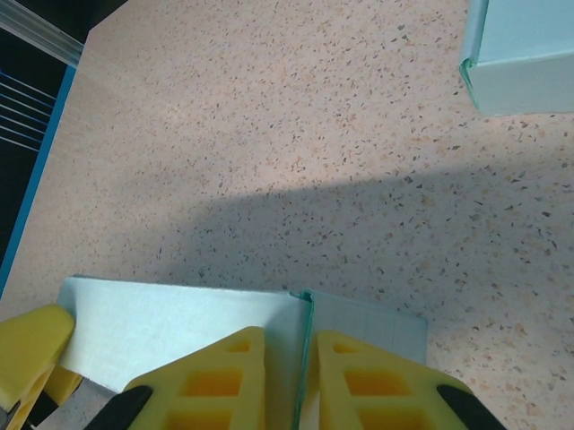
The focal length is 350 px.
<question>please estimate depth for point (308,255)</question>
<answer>approx. 0.217 meters</answer>
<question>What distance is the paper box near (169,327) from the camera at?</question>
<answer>approx. 0.121 meters</answer>
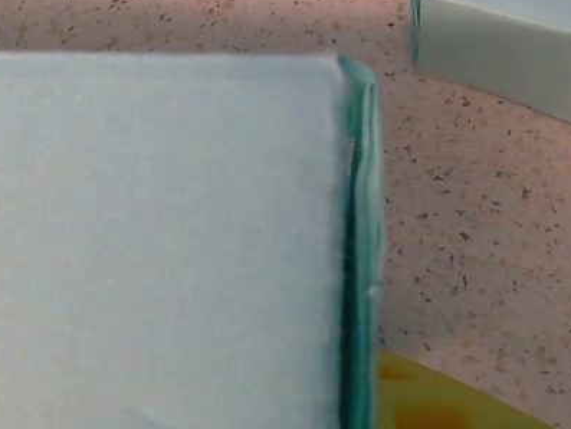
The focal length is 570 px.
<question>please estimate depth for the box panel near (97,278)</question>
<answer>approx. 0.059 meters</answer>
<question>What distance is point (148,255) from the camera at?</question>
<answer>approx. 0.060 meters</answer>
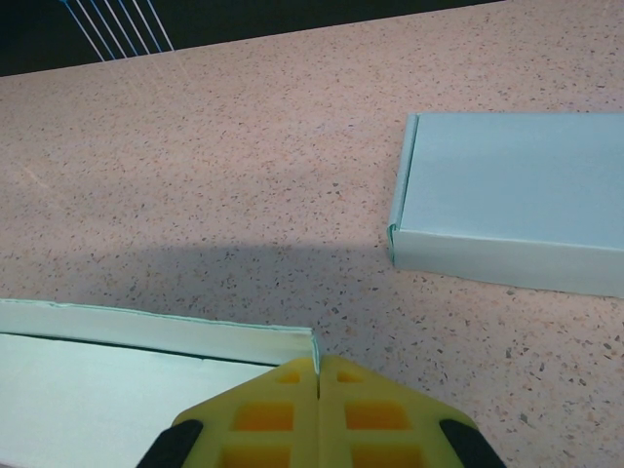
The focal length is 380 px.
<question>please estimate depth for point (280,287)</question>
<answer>approx. 0.255 meters</answer>
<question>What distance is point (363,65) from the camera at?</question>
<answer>approx. 0.385 meters</answer>
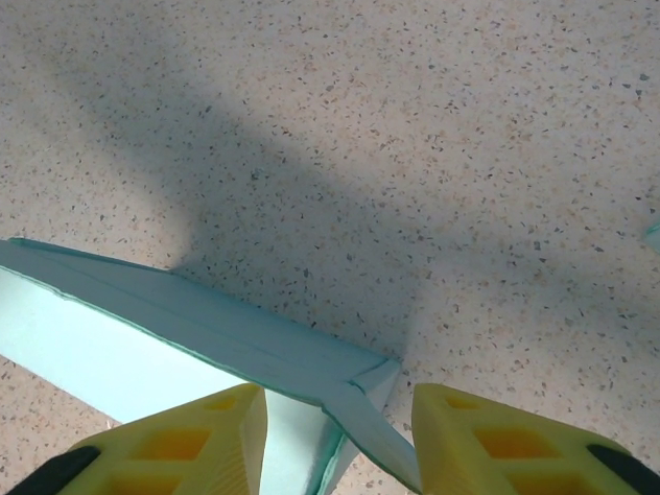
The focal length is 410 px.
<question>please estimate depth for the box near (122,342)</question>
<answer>approx. 0.132 meters</answer>
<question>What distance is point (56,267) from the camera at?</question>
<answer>approx. 0.143 meters</answer>
